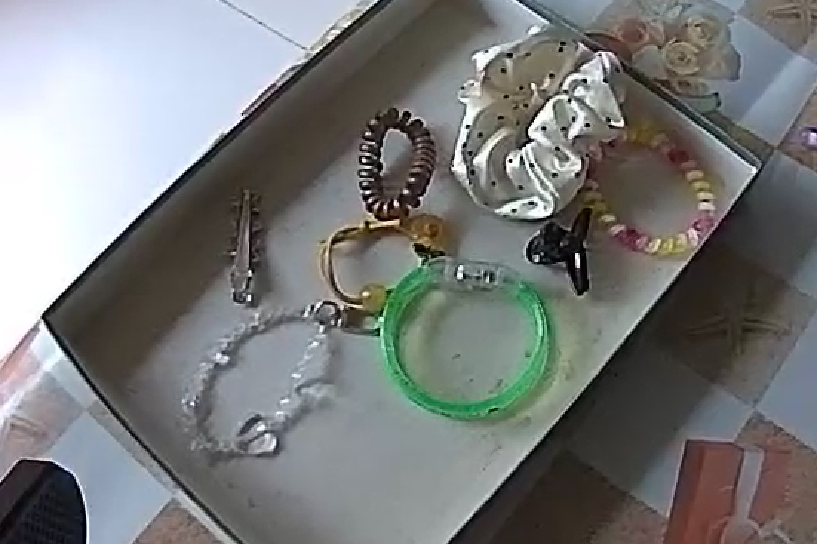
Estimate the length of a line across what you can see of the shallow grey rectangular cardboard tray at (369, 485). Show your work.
Actual size ≈ 21.6 cm
Edge pixels: (236, 126), (551, 429)
Apparent size = √((551 - 236)² + (429 - 126)²) = 437 px
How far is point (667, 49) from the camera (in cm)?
50.6
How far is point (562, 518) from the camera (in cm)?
39.2
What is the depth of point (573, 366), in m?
0.42
